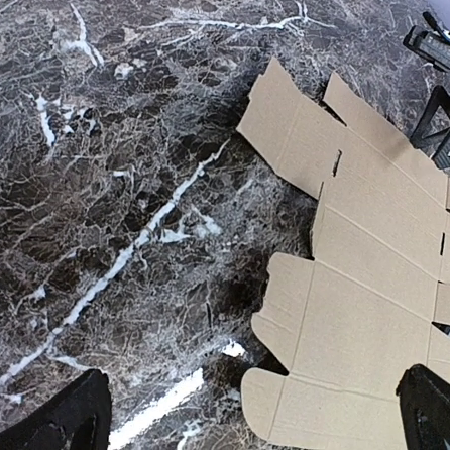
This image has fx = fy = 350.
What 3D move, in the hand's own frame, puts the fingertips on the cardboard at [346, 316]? 75 millimeters right, then 102 millimeters down, then 148 millimeters forward
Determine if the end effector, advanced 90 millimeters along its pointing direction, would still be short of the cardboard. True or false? true
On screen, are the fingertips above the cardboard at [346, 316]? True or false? false
